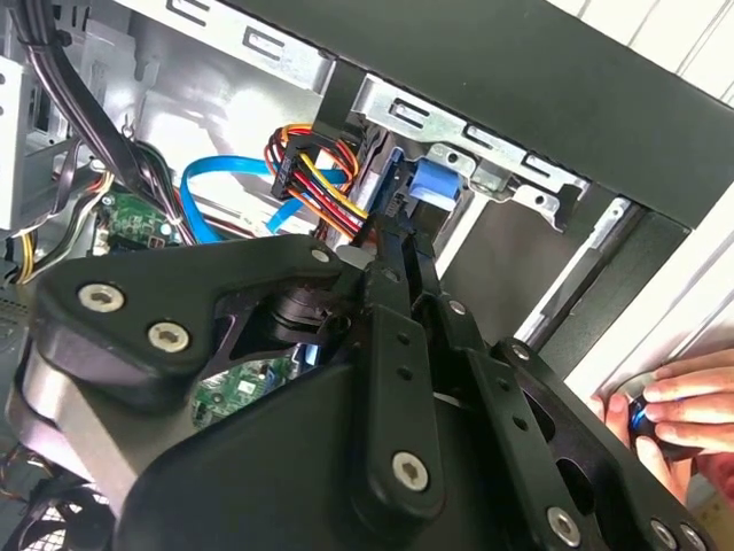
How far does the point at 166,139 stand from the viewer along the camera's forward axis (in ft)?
1.016

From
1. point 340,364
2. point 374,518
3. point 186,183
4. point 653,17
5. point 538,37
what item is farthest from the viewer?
point 653,17

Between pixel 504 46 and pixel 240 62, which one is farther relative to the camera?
pixel 240 62

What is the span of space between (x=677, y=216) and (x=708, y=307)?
297 mm

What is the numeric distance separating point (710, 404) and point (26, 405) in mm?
431

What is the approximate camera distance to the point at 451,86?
0.132 meters

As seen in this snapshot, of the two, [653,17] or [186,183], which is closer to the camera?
[186,183]

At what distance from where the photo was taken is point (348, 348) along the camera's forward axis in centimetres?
9.6

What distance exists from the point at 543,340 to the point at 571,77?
9.5 cm

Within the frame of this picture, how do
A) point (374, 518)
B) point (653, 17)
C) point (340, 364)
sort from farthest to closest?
point (653, 17) → point (340, 364) → point (374, 518)

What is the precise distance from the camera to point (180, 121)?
0.304 m

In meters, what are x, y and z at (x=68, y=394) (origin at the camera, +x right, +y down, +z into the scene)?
(-0.044, 0.018, 0.067)

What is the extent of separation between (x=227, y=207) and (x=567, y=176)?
0.251m

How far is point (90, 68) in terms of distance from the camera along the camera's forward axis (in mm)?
231

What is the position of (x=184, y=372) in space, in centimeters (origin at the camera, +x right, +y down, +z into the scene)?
(-2.6, 1.4, 6.6)

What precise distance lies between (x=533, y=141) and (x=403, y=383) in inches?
3.77

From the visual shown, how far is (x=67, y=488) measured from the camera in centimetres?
35.2

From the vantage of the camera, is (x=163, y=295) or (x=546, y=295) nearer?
(x=163, y=295)

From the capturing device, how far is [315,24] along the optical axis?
12.5 cm

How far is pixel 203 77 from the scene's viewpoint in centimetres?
29.0

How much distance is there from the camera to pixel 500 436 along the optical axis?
78mm

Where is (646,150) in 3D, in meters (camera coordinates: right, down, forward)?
(0.088, -0.038, 0.140)

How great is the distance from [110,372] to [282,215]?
0.202 m
